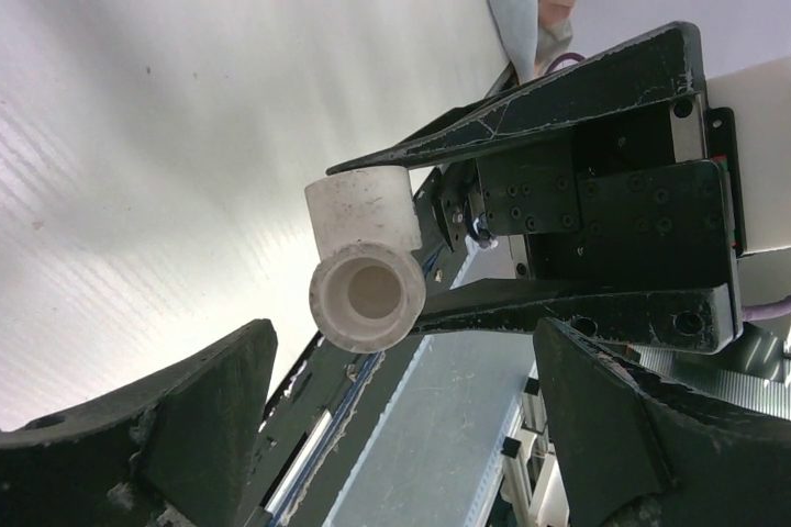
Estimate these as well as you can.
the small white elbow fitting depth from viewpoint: 15.0 centimeters
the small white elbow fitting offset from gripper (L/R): 1.1 centimeters left
